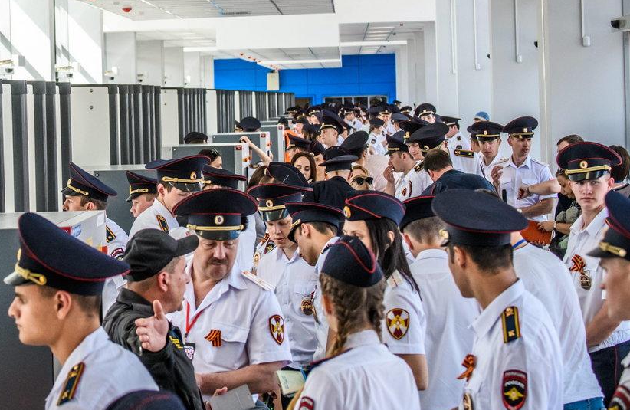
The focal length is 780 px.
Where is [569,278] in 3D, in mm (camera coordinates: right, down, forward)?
(969, 281, 2957)

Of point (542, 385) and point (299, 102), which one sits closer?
point (542, 385)

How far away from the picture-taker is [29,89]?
4.46 m

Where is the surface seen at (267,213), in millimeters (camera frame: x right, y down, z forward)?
(-262, 46, 4247)

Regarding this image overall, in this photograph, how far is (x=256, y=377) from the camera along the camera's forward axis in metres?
2.94

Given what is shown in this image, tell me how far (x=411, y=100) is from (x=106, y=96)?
864 inches

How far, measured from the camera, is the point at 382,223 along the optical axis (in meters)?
3.09

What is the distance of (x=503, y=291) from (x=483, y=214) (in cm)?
25

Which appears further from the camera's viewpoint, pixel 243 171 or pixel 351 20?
pixel 351 20

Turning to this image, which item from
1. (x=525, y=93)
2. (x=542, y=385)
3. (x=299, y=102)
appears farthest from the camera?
(x=299, y=102)

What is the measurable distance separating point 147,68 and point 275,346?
15.0m

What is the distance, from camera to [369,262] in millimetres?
2171

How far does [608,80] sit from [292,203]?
15.5ft

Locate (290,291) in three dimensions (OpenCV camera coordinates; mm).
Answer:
(-114, 409, 3665)

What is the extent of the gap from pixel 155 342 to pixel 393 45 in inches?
1116

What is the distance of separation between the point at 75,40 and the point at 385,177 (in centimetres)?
624

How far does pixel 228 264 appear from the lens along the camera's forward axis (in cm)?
310

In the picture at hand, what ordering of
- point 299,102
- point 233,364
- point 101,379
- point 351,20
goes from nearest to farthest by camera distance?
point 101,379 < point 233,364 < point 351,20 < point 299,102

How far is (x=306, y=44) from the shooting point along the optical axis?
1738 centimetres

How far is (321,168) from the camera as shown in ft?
23.4

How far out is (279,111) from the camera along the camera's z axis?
82.7ft

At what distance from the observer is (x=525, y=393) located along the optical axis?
2.15m

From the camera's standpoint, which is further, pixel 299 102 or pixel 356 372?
pixel 299 102
